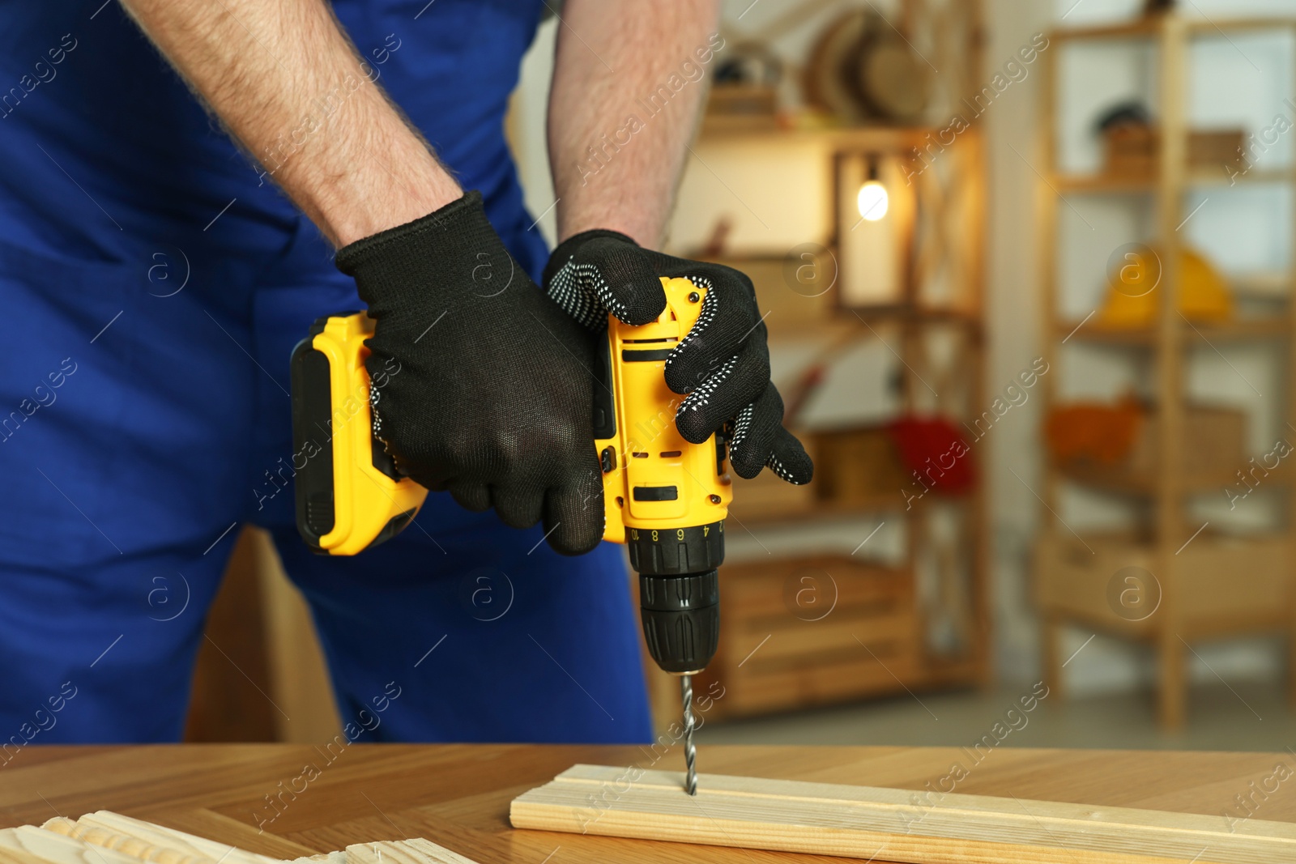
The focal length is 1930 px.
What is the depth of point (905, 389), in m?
2.985
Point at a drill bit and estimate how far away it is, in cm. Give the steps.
Pixel: (688, 734)
Edge pixels: (686, 675), (692, 794)
Size in pixels = √((692 − 686)² + (794 − 675)²) = 119 px
True size ≈ 5.9 cm
Depth = focal length × true size / size in pixels = 1930 × 5.9 / 119 = 95.7 cm
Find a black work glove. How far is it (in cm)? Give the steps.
Pixel: (479, 376)
Edge pixels: (399, 226), (576, 552)
Size in pixels = √((576 − 399)² + (552 − 226)²) = 371 px
True size ≈ 18.2 cm
Depth = focal length × true size / size in pixels = 1930 × 18.2 / 371 = 94.7 cm
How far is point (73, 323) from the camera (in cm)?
110.9
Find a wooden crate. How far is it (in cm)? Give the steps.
Pixel: (812, 634)
Edge pixels: (700, 675), (918, 618)
Size in pixels = √((918 − 700)² + (675 − 618)²) = 225 px
True size ≈ 31.9 cm
Depth = focal length × true size / size in pixels = 1930 × 31.9 / 225 = 273.6 cm
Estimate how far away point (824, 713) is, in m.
2.772
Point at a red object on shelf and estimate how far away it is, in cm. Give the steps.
Pixel: (935, 453)
Edge pixels: (894, 420), (971, 487)
Size in pixels = √((971 − 894)² + (487 − 420)²) = 102 px
True size ≈ 14.5 cm
Depth = focal length × true size / size in pixels = 1930 × 14.5 / 102 = 274.4 cm
